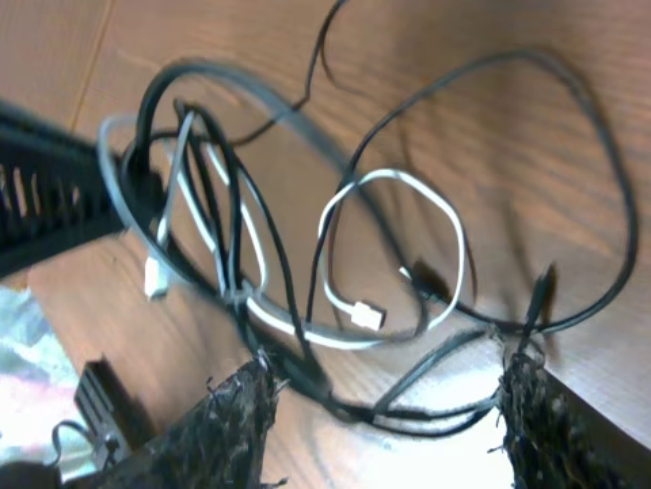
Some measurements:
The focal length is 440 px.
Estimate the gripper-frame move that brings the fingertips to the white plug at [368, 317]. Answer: left by 0.6 cm; down by 12.4 cm; forward by 21.5 cm
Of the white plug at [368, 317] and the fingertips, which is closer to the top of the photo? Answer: the white plug at [368, 317]
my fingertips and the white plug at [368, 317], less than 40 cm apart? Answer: yes
